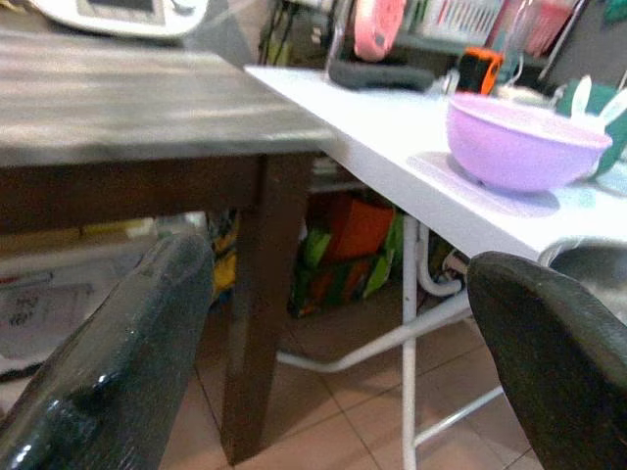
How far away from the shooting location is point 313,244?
3.052 feet

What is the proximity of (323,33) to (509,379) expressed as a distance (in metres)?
0.76

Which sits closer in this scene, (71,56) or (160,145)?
(160,145)

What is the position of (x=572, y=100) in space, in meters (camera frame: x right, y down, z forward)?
(0.264, -0.139, 0.410)

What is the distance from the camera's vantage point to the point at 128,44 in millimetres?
577

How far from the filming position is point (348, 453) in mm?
849

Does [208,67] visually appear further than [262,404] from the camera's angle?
No

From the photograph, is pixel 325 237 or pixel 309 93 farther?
pixel 325 237

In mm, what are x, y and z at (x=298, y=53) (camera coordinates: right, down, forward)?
(-38, -375, 821)

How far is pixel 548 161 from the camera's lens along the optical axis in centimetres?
30.8

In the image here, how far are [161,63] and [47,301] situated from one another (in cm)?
48.6

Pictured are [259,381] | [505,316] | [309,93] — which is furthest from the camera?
[259,381]

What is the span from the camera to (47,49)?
0.49m

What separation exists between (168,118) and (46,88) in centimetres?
12.3

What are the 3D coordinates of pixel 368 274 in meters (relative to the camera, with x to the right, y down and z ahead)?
(0.142, 0.108, 1.094)

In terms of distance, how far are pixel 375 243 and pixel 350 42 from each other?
19.41 inches

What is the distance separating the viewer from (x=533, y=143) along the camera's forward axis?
305mm

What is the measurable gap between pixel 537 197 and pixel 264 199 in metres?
0.26

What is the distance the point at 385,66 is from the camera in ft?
2.16

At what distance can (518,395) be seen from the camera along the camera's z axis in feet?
0.27

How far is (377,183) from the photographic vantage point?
0.40 m

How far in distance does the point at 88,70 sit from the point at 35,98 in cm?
11.4

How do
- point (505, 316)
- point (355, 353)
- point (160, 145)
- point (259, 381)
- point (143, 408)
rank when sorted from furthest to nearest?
point (355, 353) > point (259, 381) > point (160, 145) > point (505, 316) > point (143, 408)
